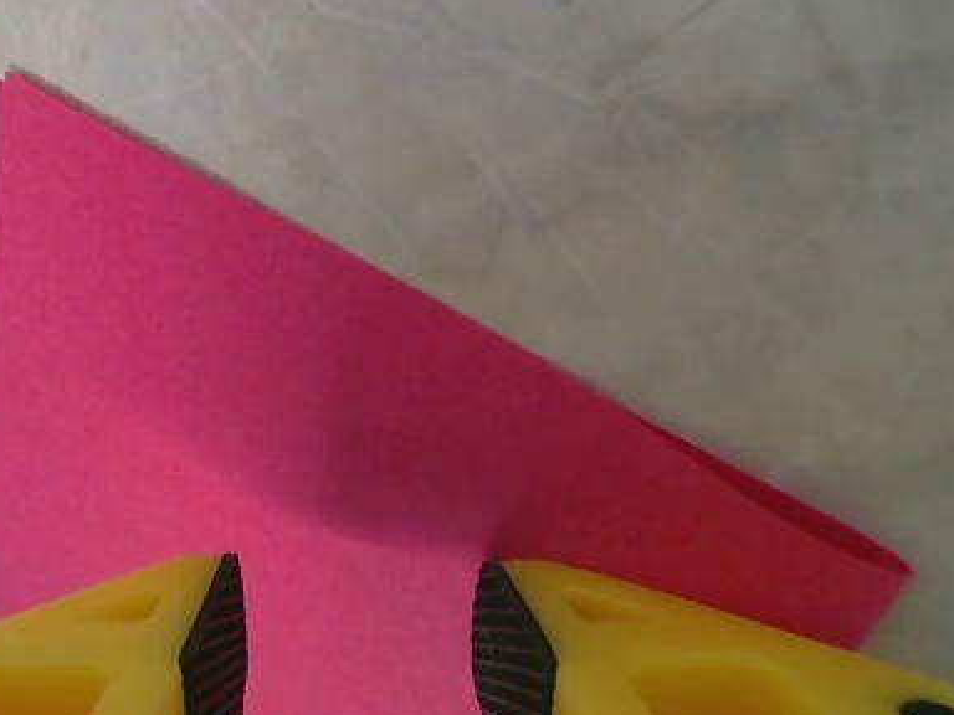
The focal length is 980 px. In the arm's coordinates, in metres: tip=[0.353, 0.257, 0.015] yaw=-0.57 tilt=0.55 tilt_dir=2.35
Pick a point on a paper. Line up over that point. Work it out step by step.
Paper: pixel (209, 381)
Going straight down, the gripper lands at: (396, 569)
Gap right in the image ≈ -0.022 m
Gap up in the image ≈ 0.016 m
Image right, in the arm's axes = (cos(yaw), sin(yaw)) = (cos(-0.57), sin(-0.57)) = (0.842, -0.540)
Image up, in the arm's axes = (-sin(yaw), cos(yaw)) = (0.540, 0.842)
Move = gap right × image right + gap up × image up = -0.022 × (0.842, -0.540) + 0.016 × (0.540, 0.842) = (-0.010, 0.025) m
Target = tip + move = (0.353, 0.257) + (-0.010, 0.025) = (0.343, 0.282) m
Length of the move = √((-0.010)² + 0.025²) = 0.027 m
Lined up to begin with (within 0.02 m)? 0.027 ≥ 0.02, so no
